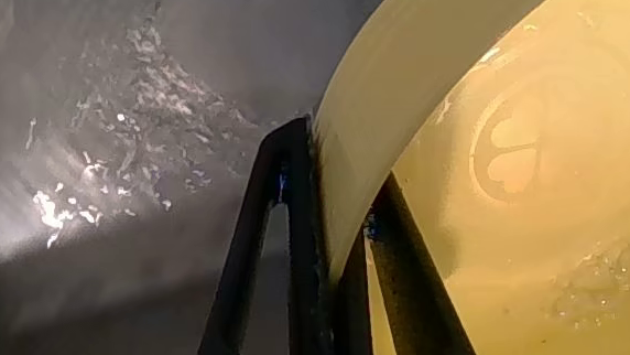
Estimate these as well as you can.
The z-distance from the camera to the spot at pixel (x=52, y=299) is 17.5 inches.
Seen from the camera, the spot at pixel (x=512, y=138) lies at a depth of 6.6 inches.
The spot at pixel (x=4, y=2) sits 16.2 inches from the camera.
The actual distance between the spot at pixel (x=160, y=181) and the spot at pixel (x=512, y=138) is close to 13.3 inches.
Relative to the camera, the spot at pixel (x=160, y=181) sits at a depth of 18.5 inches.
